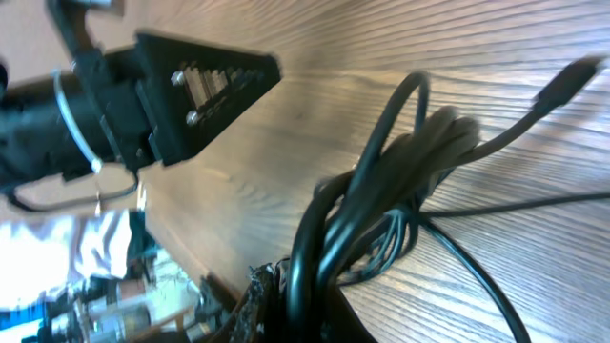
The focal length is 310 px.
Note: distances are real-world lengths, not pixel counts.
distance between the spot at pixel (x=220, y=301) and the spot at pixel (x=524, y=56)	508 mm
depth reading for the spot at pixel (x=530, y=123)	204 mm
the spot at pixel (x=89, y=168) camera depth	182 mm
